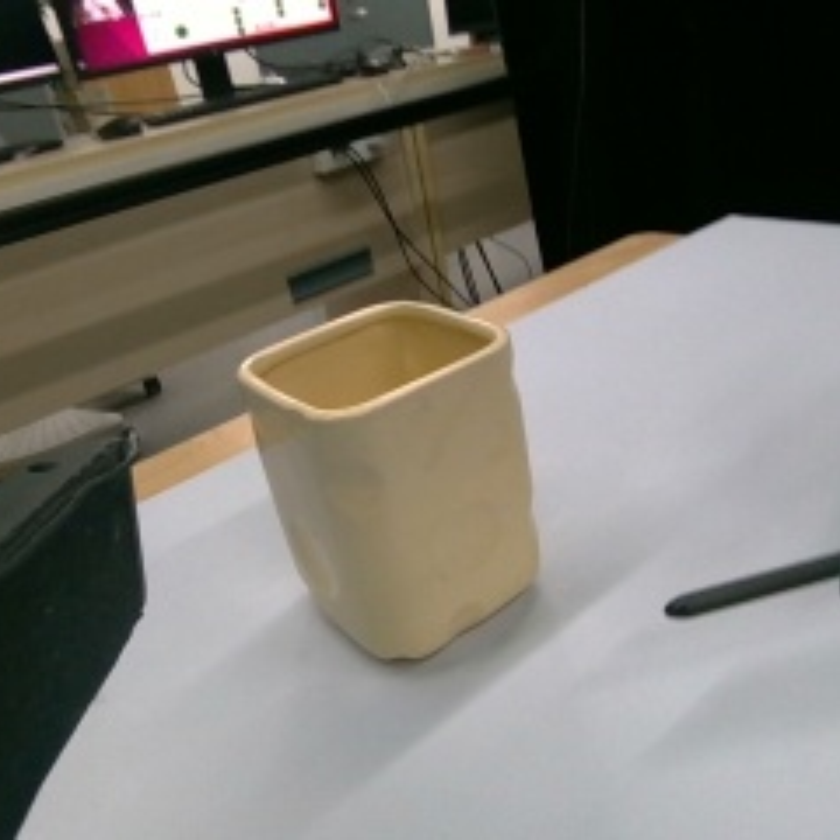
Determine whether the cup is narrower than 20 cm. Yes
Actual length of the cup, please. Report lengths in centimetres. 13.1 cm
